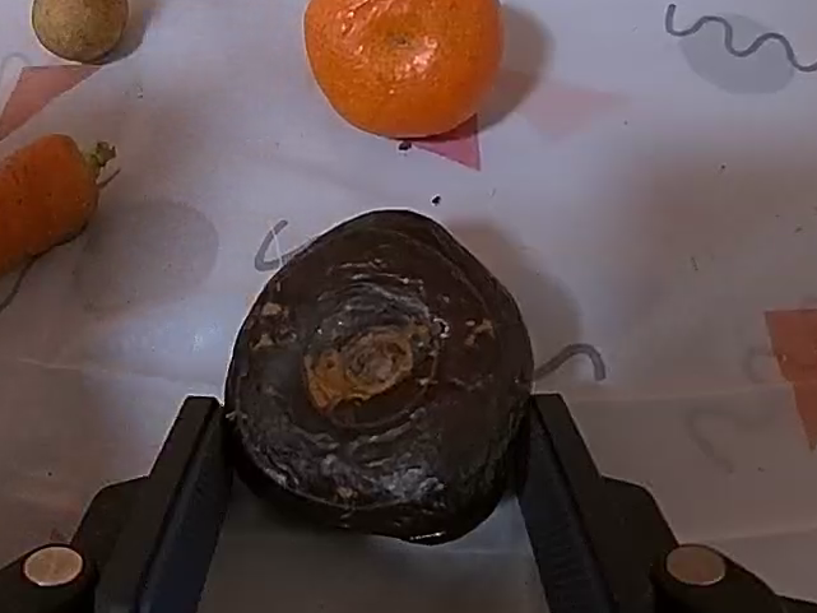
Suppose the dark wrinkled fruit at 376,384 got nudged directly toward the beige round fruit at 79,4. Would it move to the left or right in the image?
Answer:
left
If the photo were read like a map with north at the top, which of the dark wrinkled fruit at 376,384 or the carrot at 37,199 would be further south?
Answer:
the dark wrinkled fruit
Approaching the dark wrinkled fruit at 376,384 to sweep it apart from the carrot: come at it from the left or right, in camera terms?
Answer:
left
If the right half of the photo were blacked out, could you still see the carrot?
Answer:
yes
